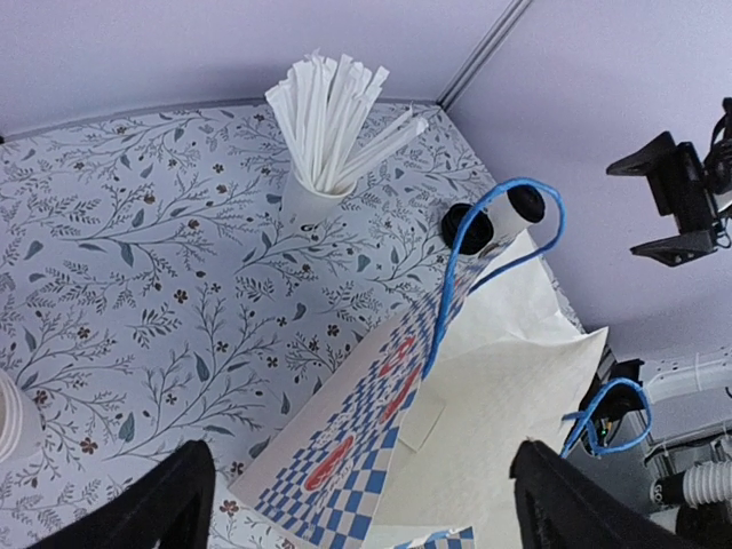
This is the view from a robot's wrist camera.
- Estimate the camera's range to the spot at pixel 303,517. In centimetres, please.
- About 20 cm from the camera.
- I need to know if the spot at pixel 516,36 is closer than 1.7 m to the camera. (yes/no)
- Yes
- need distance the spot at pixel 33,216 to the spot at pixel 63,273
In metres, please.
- roughly 0.10 m
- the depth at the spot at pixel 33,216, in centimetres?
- Roughly 38 cm from the viewpoint.
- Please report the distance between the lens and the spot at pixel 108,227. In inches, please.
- 17 in or so.
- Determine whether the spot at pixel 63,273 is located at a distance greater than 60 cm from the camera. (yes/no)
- No
